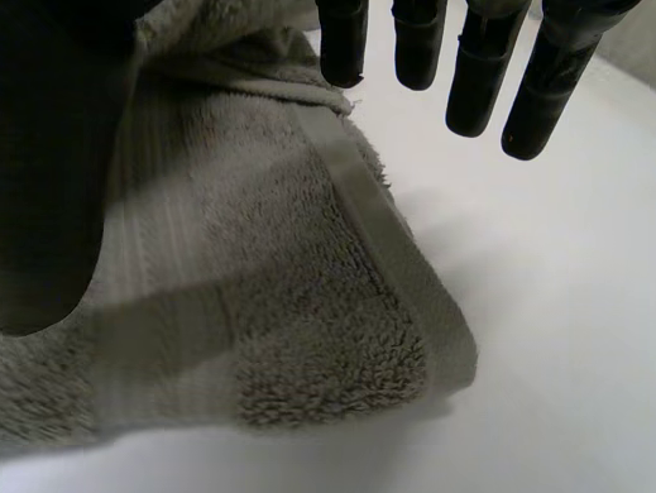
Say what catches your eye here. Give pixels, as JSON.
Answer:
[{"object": "flat hem band", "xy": [364, 225]}]

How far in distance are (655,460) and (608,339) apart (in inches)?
3.23

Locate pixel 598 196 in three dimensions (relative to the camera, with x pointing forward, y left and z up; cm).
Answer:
(44.6, -24.1, 4.4)

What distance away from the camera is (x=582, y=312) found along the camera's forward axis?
0.360m

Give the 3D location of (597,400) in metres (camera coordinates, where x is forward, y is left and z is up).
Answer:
(0.318, -0.173, -0.099)

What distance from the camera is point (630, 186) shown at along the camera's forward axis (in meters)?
0.463

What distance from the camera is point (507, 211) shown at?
0.413m

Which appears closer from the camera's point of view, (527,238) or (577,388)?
(577,388)

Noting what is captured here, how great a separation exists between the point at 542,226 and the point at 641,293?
0.287 ft

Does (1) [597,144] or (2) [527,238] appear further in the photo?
(1) [597,144]

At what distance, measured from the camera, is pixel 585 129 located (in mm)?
512

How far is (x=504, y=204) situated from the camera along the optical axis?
1.371 feet

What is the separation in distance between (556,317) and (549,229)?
87 mm

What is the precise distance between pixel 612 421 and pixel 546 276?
0.364 ft

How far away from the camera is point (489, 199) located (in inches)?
16.45

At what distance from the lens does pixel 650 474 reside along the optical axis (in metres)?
0.292

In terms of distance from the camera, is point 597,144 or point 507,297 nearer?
point 507,297

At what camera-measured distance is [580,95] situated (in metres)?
0.554
